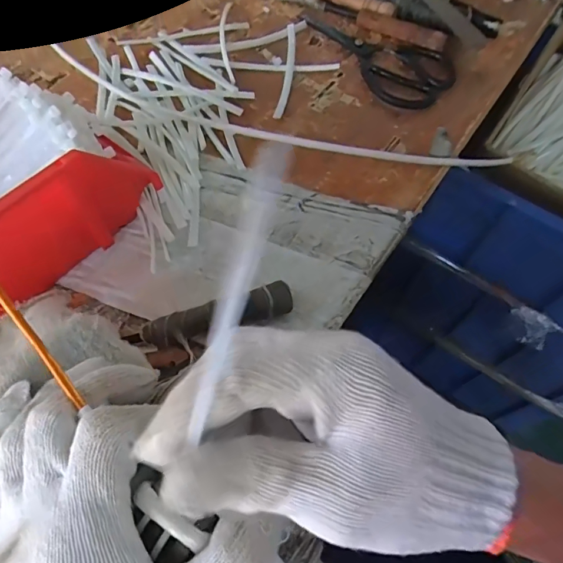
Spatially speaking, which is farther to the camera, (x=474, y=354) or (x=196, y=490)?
(x=474, y=354)

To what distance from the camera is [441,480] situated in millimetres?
165

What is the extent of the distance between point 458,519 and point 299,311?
0.258m

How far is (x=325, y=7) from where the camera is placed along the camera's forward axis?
0.658 metres

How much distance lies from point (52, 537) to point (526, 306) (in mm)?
752

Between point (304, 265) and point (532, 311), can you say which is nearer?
point (304, 265)

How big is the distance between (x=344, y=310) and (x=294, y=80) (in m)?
0.327

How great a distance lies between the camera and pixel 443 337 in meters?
1.010

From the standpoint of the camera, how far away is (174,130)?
1.683 ft

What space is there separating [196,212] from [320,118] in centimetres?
20.4

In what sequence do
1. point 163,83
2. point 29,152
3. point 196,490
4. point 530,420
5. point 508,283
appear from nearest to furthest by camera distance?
1. point 196,490
2. point 29,152
3. point 163,83
4. point 508,283
5. point 530,420

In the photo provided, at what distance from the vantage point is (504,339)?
872 millimetres

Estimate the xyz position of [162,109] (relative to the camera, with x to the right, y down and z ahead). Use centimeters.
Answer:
(-14.2, -20.6, 53.5)

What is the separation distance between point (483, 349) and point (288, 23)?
2.379 ft

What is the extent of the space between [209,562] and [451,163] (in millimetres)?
475

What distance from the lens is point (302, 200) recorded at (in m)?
0.474

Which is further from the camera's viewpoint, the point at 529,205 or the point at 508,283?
the point at 508,283

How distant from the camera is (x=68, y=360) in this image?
0.272 metres

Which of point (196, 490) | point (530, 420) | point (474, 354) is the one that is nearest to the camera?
point (196, 490)

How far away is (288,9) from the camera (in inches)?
25.97

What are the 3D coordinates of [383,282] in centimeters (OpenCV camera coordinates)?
(23.4, 0.3, 102.3)

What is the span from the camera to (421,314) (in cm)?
100.0

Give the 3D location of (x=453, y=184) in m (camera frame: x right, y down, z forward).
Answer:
(0.258, -0.145, 0.668)
